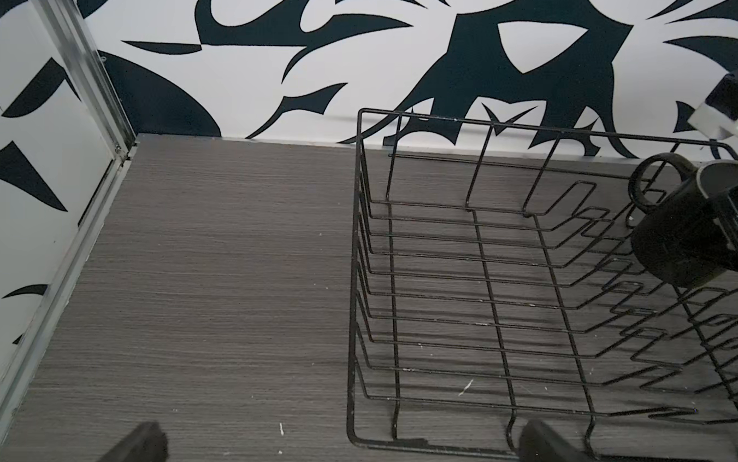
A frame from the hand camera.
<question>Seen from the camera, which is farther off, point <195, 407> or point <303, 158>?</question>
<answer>point <303, 158></answer>
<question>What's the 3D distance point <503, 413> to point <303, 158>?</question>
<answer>0.387 m</answer>
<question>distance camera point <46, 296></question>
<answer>0.377 m</answer>
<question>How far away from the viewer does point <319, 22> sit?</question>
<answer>0.446 m</answer>
